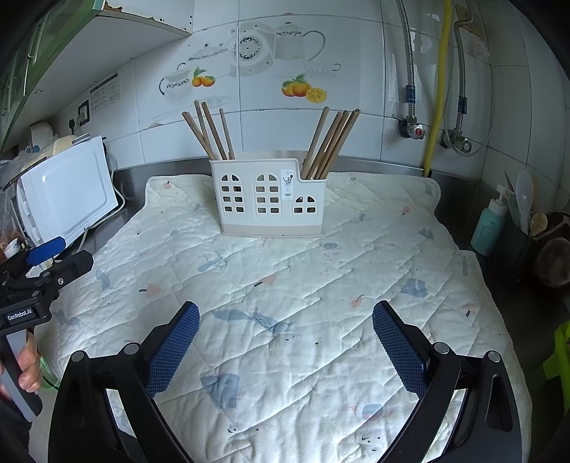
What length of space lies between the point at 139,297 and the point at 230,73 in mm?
501

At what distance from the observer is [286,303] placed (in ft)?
0.882

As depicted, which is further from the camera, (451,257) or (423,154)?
(423,154)

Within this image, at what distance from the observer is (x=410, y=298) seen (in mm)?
259

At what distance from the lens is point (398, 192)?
18.13 inches

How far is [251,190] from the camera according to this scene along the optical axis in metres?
0.351

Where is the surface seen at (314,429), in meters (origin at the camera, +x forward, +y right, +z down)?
(0.140, 0.026, 0.165)

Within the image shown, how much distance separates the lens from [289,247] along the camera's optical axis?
1.212ft

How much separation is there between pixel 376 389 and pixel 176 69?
28.63 inches

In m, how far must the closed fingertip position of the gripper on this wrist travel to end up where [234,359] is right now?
0.127

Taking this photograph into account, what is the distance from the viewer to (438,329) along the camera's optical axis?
0.211 m

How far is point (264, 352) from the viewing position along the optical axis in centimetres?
21.3

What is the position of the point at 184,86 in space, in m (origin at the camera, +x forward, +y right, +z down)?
(0.410, -0.255, -0.398)

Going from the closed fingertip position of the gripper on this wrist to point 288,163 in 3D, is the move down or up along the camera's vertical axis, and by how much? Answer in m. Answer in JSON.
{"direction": "up", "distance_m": 0.157}

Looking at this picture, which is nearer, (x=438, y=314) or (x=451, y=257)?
(x=438, y=314)

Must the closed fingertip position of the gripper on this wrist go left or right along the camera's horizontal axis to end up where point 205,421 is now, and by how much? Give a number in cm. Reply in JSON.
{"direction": "left", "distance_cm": 7.4}

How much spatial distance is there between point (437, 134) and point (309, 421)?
0.594 m

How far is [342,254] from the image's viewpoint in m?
0.350

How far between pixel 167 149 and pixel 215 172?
313 millimetres

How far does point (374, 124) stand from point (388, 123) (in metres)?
0.036

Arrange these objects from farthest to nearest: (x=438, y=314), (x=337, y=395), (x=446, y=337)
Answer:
(x=438, y=314), (x=446, y=337), (x=337, y=395)

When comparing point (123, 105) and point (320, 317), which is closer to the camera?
point (320, 317)

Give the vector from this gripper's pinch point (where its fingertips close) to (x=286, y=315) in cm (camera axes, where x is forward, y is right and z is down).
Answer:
(12.5, 0.2, 5.2)

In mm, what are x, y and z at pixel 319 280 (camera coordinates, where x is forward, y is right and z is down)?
(303, 49, 53)

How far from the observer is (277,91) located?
40.9 cm

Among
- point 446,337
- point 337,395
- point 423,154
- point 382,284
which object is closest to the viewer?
point 337,395

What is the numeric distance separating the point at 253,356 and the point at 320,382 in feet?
0.246
